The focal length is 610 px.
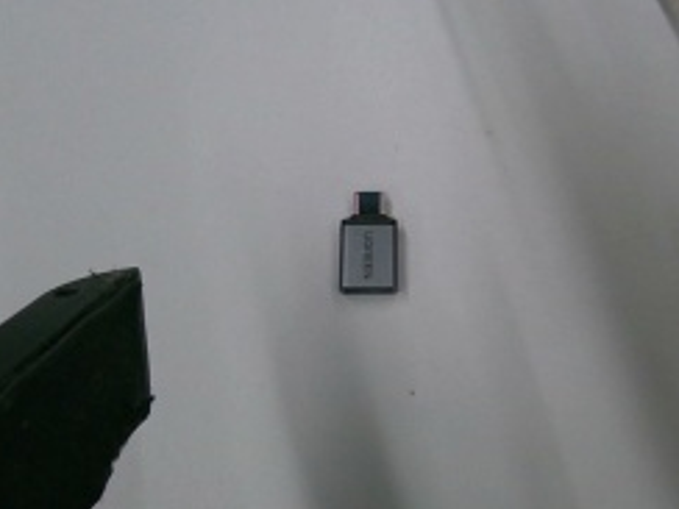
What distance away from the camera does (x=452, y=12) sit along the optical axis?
0.177m

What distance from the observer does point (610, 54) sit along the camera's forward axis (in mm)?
169

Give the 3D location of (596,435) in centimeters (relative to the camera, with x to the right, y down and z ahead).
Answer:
(6.1, 4.3, 13.9)

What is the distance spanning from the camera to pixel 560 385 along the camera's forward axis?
14.3 centimetres

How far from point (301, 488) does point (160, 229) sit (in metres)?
0.076

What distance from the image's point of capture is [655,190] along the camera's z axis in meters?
0.156

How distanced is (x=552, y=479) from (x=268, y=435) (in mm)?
67

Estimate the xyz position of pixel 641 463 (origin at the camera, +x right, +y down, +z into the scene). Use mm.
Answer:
(70, 48, 136)

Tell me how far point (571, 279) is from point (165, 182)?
11.1 centimetres

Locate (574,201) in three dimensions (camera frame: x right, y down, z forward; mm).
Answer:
(63, -14, 157)

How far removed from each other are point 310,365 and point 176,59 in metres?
0.099

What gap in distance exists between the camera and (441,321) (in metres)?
0.151

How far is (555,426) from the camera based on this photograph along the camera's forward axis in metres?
0.141

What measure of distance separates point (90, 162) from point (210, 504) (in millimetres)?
97

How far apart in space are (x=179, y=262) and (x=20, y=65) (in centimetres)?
8.2

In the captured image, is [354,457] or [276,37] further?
[276,37]

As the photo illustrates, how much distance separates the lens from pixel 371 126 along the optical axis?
16.8 centimetres

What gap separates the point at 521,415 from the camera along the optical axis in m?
0.142

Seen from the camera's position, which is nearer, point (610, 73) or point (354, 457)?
point (354, 457)

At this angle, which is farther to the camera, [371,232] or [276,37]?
[276,37]

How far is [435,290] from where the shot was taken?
15.3 cm
